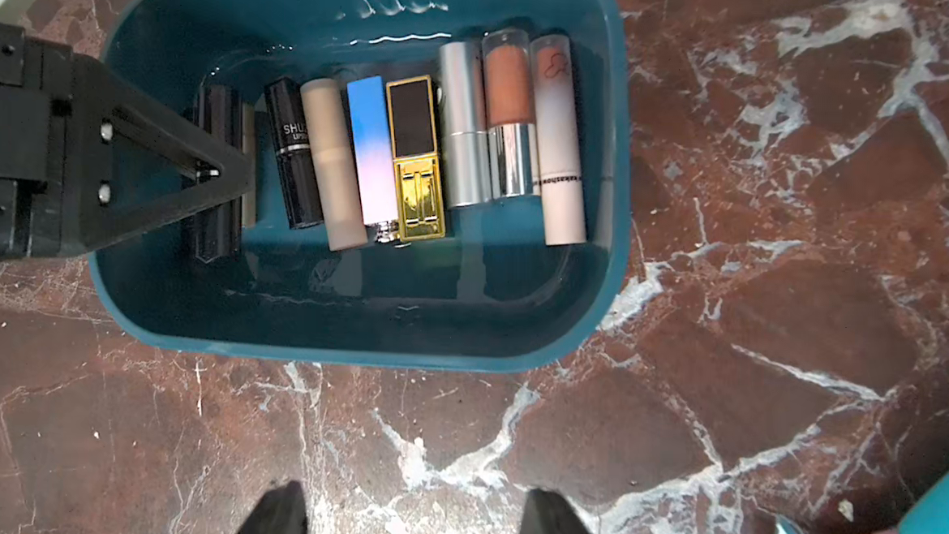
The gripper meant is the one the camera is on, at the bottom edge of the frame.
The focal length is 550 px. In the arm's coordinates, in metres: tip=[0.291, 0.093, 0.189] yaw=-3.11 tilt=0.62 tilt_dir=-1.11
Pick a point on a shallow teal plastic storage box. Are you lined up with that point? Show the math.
Shallow teal plastic storage box: at (478, 300)
Spot straight below the gripper: (499, 373)
Offset right in the image ~ -0.018 m
Offset up in the image ~ 0.022 m
Image right, in the arm's axes = (cos(yaw), sin(yaw)) = (cos(-3.11), sin(-3.11)) = (-1.000, -0.032)
Image up, in the arm's axes = (-sin(yaw), cos(yaw)) = (0.032, -1.000)
Move = offset right * image right + offset up * image up = -0.018 * (-1.000, -0.032) + 0.022 * (0.032, -1.000) = (0.019, -0.021) m
Target = tip + move = (0.291, 0.093) + (0.019, -0.021) = (0.310, 0.072) m
Distance to move = sqrt(0.019**2 + (-0.021)**2) = 0.028 m
Lined up (within 0.02 m)? 0.028 >= 0.02, so no
